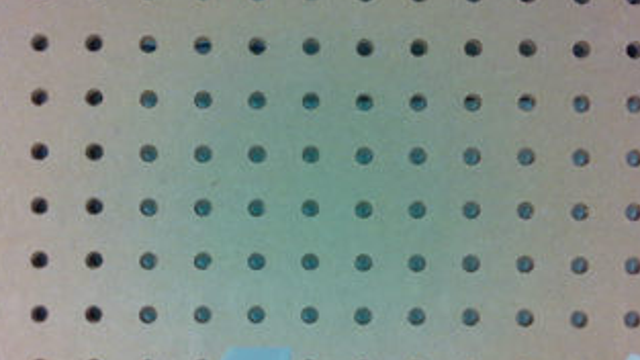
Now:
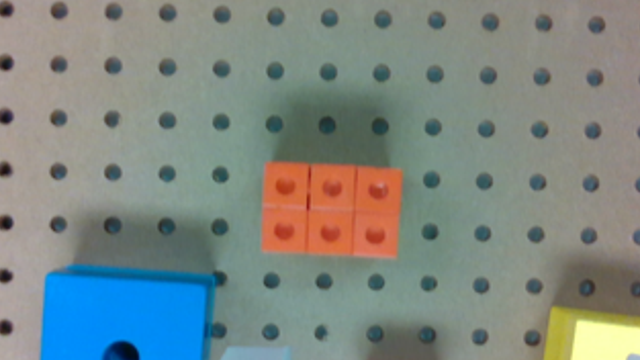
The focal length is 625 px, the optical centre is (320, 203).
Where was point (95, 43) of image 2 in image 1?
[184, 348]
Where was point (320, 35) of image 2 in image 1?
[407, 335]
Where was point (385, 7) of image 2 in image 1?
[472, 306]
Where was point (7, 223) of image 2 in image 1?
out of view
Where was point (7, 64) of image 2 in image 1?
out of view
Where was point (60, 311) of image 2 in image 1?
out of view
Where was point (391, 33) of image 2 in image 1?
[479, 332]
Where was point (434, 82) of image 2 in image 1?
out of view
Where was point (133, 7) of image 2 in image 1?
[222, 311]
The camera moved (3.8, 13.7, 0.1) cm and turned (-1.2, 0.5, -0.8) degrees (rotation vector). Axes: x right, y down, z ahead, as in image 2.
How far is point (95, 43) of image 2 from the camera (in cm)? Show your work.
Match in image 1: (184, 348)
Lens distortion: small
With the camera's turn undone = (184, 348) rotated by (1.2, -0.5, 0.8) degrees = (177, 333)
Parallax in y = 333 - 43 = 290 px
Pixels from centre = 333 - 203 = 130 px
Depth = (focal length * move down - pixels from centre * move ahead) / parallax = (625 * 13.7 - 130 * 0.1) / 290 = (8562.5 - 13) / 290 = 8549.5 / 290 = 29.5 cm
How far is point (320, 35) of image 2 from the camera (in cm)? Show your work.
Match in image 1: (407, 335)
Lens distortion: small
With the camera's turn undone = (407, 335) rotated by (1.2, -0.5, 0.8) degrees = (399, 322)
Parallax in y = 322 - 35 = 287 px
Pixels from centre = 322 - 203 = 119 px
Depth = (focal length * move down - pixels from centre * move ahead) / parallax = (625 * 13.7 - 119 * 0.1) / 287 = (8562.5 - 11.9) / 287 = 8550.6 / 287 = 29.8 cm
